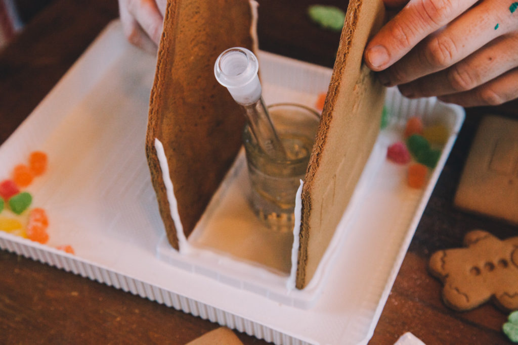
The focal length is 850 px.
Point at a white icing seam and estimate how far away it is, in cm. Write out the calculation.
Position in the image: (171, 197)
Edges: (157, 138), (185, 252)
Apparent size = √((185 − 157)² + (252 − 138)²) = 117 px
True size ≈ 6.4 cm
Depth = focal length × true size ÷ apparent size = 850 × 6.4 ÷ 117 = 46.5 cm
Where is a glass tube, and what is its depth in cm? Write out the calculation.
Position in the image: (249, 96)
Edges: (227, 49), (277, 158)
Apparent size = √((277 − 227)² + (158 − 49)²) = 120 px
True size ≈ 6.0 cm
Depth = focal length × true size ÷ apparent size = 850 × 6.0 ÷ 120 = 42.5 cm
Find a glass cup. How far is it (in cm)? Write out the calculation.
Position in the image: (280, 171)
Edges: (266, 224), (295, 104)
Apparent size = √((295 − 266)² + (224 − 104)²) = 123 px
True size ≈ 7.3 cm
Depth = focal length × true size ÷ apparent size = 850 × 7.3 ÷ 123 = 50.4 cm
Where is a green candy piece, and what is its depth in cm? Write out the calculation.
Position in the image: (327, 16)
Edges: (307, 9), (343, 22)
Apparent size = √((343 − 307)² + (22 − 9)²) = 38 px
True size ≈ 2.8 cm
Depth = focal length × true size ÷ apparent size = 850 × 2.8 ÷ 38 = 62.6 cm
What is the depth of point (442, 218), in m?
0.521
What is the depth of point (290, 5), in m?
0.648
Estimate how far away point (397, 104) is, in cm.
56.2
